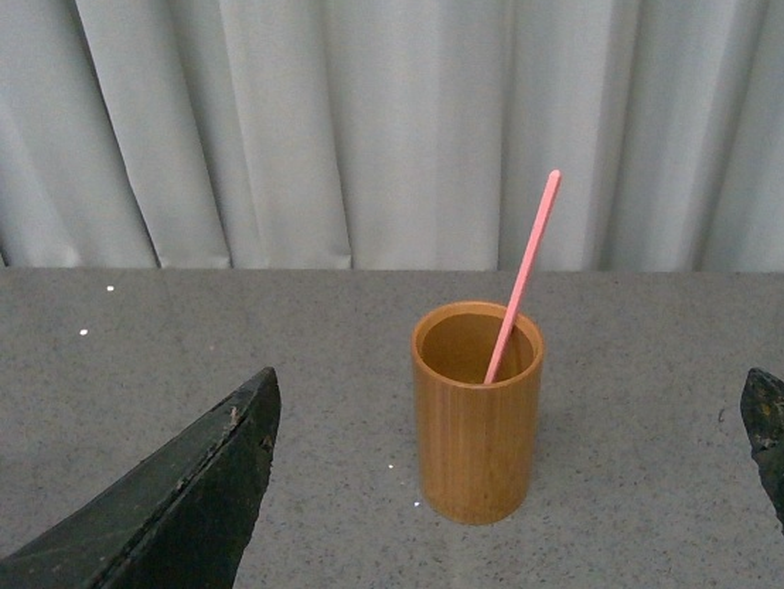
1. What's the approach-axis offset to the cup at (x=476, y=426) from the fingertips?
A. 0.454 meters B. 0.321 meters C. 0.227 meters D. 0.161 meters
D. 0.161 meters
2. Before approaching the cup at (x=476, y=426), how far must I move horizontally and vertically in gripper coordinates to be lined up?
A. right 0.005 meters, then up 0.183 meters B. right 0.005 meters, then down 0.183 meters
B. right 0.005 meters, then down 0.183 meters
